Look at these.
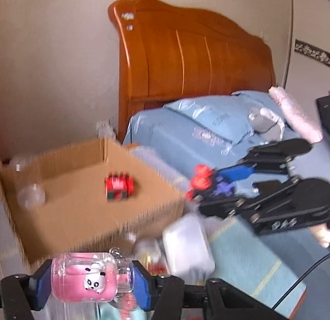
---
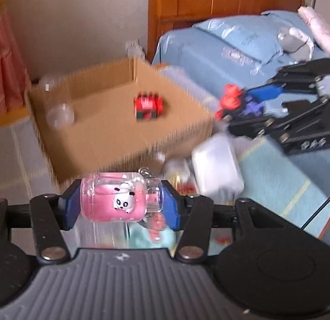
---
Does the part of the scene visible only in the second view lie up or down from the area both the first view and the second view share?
down
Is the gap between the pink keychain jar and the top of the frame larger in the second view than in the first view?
no
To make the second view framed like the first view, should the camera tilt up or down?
up
